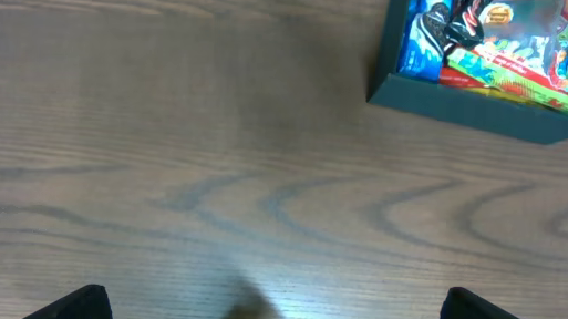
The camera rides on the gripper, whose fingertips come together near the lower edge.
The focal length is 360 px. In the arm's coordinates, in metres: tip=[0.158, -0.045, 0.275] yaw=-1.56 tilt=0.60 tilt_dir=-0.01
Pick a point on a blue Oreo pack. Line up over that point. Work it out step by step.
Blue Oreo pack: pixel (425, 41)
Where the gripper would land: (266, 250)
Offset right in the picture ≈ 0.140 m
Offset up in the picture ≈ 0.188 m
Picture right, in the arm's axes = (cos(yaw), sin(yaw)) = (cos(-1.56), sin(-1.56)) = (0.011, -1.000)
Picture up, in the arm's axes = (-sin(yaw), cos(yaw)) = (1.000, 0.011)
Move = offset right × picture right + offset up × picture up = 0.140 × (0.011, -1.000) + 0.188 × (1.000, 0.011) = (0.190, -0.138) m
Goal = tip + move = (0.158, -0.045) + (0.190, -0.138) = (0.348, -0.183) m
Distance to move = √(0.190² + (-0.138)²) = 0.235 m
Lined up already (within 0.02 m)? 0.235 ≥ 0.02, so no
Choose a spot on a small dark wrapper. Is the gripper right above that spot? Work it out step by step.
Small dark wrapper: pixel (464, 28)
Where the gripper would land: (266, 250)
Offset right in the picture ≈ 0.181 m
Offset up in the picture ≈ 0.207 m
Picture right, in the arm's axes = (cos(yaw), sin(yaw)) = (cos(-1.56), sin(-1.56)) = (0.011, -1.000)
Picture up, in the arm's axes = (-sin(yaw), cos(yaw)) = (1.000, 0.011)
Move = offset right × picture right + offset up × picture up = 0.181 × (0.011, -1.000) + 0.207 × (1.000, 0.011) = (0.209, -0.179) m
Goal = tip + move = (0.158, -0.045) + (0.209, -0.179) = (0.367, -0.224) m
Distance to move = √(0.209² + (-0.179)²) = 0.275 m
Lined up (within 0.02 m)? 0.275 ≥ 0.02, so no
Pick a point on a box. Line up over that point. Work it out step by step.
Box: pixel (530, 123)
Where the gripper would land: (266, 250)
Offset right in the picture ≈ 0.262 m
Offset up in the picture ≈ 0.128 m
Picture right, in the arm's axes = (cos(yaw), sin(yaw)) = (cos(-1.56), sin(-1.56)) = (0.011, -1.000)
Picture up, in the arm's axes = (-sin(yaw), cos(yaw)) = (1.000, 0.011)
Move = offset right × picture right + offset up × picture up = 0.262 × (0.011, -1.000) + 0.128 × (1.000, 0.011) = (0.131, -0.261) m
Goal = tip + move = (0.158, -0.045) + (0.131, -0.261) = (0.289, -0.306) m
Distance to move = √(0.131² + (-0.261)²) = 0.292 m
Lined up already (within 0.02 m)? 0.292 ≥ 0.02, so no
